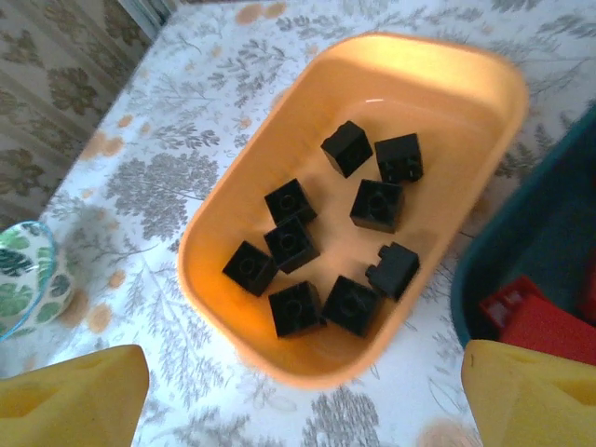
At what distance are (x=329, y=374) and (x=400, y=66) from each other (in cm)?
23.2

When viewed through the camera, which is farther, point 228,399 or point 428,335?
point 228,399

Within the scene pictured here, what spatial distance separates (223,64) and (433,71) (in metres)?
0.27

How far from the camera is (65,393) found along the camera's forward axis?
0.07 meters

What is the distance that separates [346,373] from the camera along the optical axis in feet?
0.61

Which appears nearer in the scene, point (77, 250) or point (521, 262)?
point (521, 262)

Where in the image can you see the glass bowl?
(23, 274)

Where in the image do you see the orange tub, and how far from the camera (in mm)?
(209, 280), 270 mm

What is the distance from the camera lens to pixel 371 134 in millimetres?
315

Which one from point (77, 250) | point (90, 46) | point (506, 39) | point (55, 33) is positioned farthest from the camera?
point (90, 46)

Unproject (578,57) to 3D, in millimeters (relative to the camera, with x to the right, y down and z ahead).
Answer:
(217, -130, 281)

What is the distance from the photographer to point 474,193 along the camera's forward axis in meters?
0.20

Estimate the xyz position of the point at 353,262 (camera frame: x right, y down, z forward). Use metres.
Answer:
(0.040, 0.029, 0.275)

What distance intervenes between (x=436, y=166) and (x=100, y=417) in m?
0.27

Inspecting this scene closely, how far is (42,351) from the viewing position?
35.7 cm

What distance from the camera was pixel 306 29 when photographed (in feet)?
1.36

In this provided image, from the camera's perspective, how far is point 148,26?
0.58 metres

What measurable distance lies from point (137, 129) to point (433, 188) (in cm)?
36.4

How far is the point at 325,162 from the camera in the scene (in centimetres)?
32.1
